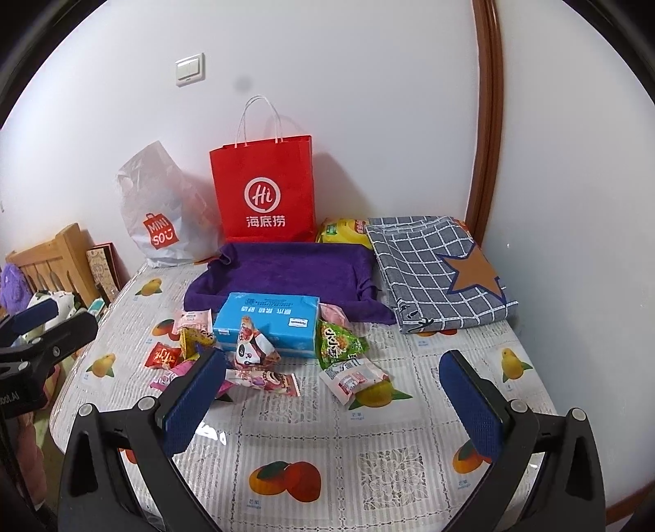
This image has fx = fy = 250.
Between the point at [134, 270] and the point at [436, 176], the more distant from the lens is the point at [134, 270].
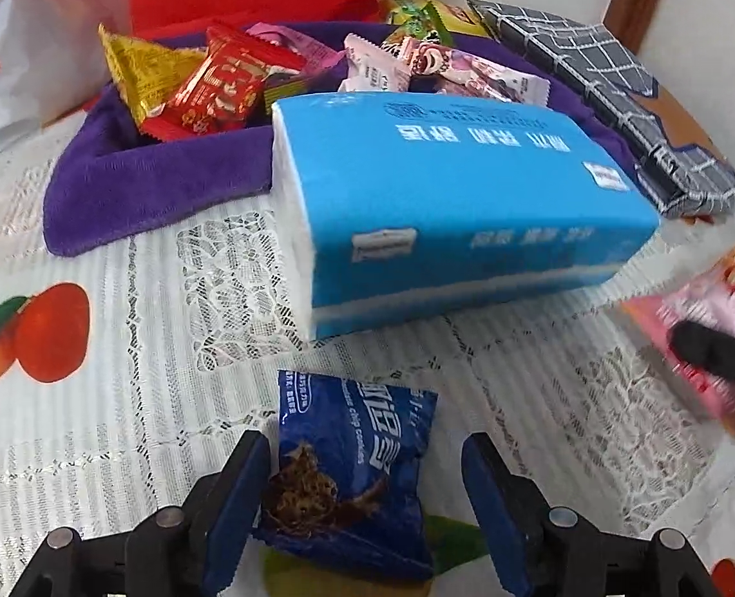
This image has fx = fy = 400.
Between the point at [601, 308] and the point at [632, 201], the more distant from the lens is the point at [601, 308].
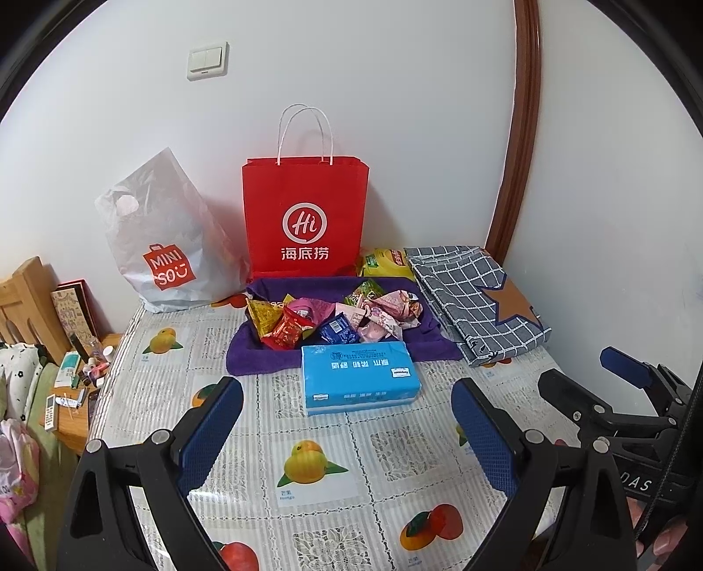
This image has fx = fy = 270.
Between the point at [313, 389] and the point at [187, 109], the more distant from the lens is the point at [187, 109].
